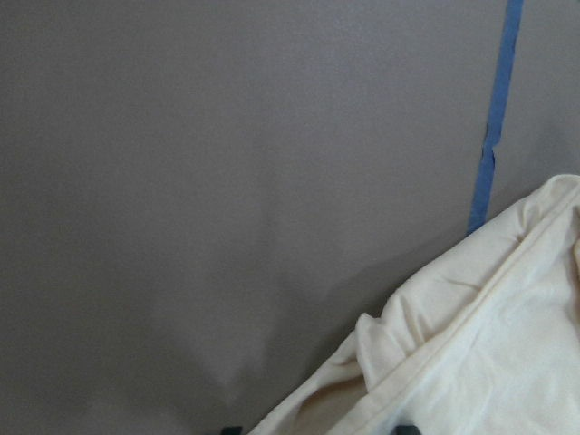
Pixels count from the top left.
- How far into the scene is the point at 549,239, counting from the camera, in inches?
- Roughly 7 in.
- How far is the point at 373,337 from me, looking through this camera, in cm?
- It's roughly 15 cm from the lens.
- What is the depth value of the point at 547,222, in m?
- The depth is 0.19 m.
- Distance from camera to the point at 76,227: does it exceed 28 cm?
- no
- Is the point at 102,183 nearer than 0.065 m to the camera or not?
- no
